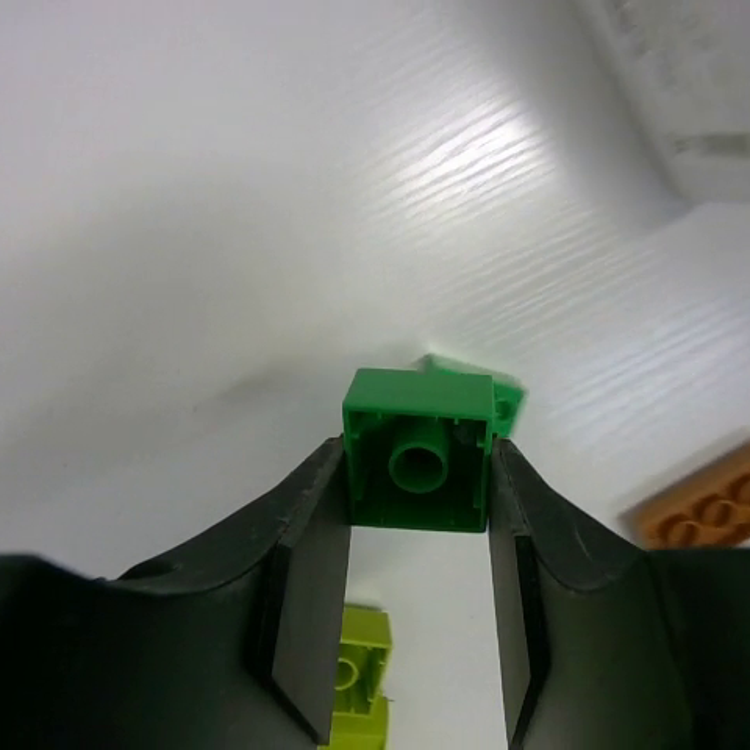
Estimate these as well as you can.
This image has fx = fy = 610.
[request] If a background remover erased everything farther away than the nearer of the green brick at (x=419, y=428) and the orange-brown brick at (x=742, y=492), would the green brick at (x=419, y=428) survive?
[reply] Yes
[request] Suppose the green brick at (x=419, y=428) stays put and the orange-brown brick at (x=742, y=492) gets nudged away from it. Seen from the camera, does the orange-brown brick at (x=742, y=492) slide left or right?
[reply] Right
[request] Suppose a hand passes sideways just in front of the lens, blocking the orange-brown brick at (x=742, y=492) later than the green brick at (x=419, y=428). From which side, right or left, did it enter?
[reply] Left
